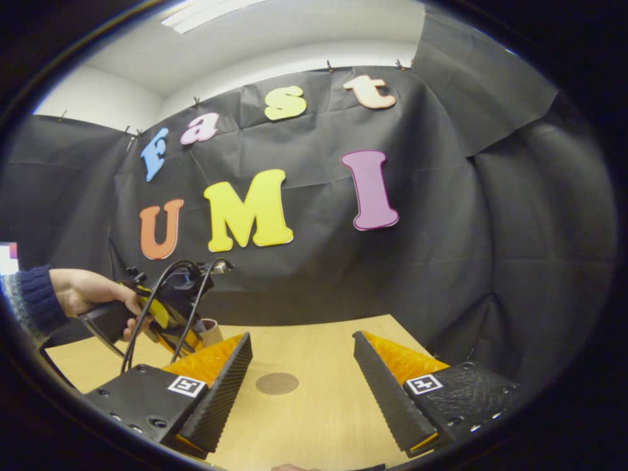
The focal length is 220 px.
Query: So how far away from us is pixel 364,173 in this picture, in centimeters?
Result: 67.2
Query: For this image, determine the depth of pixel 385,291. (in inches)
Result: 26.2
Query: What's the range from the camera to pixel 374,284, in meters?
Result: 0.671
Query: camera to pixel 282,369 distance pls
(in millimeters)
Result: 395
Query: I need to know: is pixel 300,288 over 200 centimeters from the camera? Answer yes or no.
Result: No.
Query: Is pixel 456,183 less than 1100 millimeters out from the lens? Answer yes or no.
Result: Yes.
